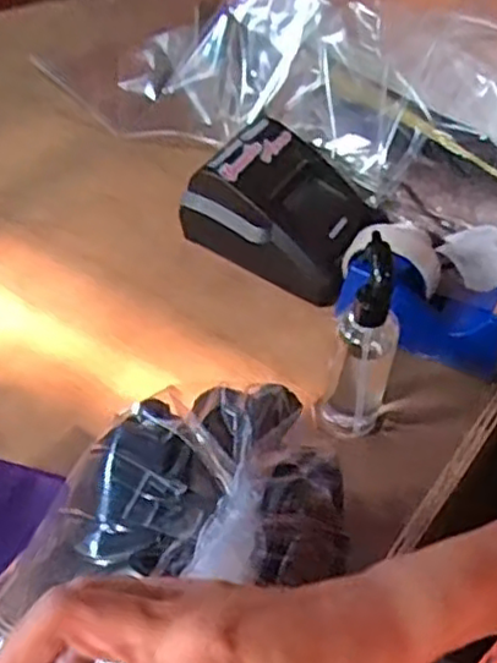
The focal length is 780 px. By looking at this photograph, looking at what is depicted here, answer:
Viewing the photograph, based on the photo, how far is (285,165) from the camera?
0.79 m

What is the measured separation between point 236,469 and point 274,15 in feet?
2.11

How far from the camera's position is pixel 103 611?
235 mm

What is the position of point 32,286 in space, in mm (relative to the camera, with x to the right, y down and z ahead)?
(-212, -42, 790)

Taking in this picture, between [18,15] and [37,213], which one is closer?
[37,213]

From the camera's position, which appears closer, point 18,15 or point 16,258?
point 16,258

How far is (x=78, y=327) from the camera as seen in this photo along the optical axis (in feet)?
2.48

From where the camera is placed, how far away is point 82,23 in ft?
3.55

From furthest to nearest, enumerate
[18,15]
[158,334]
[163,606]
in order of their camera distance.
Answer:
[18,15] > [158,334] > [163,606]

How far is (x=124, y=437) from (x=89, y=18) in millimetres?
862

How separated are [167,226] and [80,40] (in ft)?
1.23

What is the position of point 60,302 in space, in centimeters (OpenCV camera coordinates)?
(-18.2, -2.6, 77.6)

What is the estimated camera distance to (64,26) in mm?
1080

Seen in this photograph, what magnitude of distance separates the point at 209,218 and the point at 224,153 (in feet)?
0.21

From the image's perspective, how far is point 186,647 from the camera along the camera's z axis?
0.23 m

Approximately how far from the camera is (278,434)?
14.71 inches

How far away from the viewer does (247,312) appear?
2.554 ft

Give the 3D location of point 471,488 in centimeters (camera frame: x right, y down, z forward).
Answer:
(30.7, 21.6, 103.7)

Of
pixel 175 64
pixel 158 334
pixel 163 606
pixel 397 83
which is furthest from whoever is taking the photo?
pixel 175 64

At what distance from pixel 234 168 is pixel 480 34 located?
297mm

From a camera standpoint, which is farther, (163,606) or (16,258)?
(16,258)

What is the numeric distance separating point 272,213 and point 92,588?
1.799ft

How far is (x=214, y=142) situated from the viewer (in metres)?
0.89
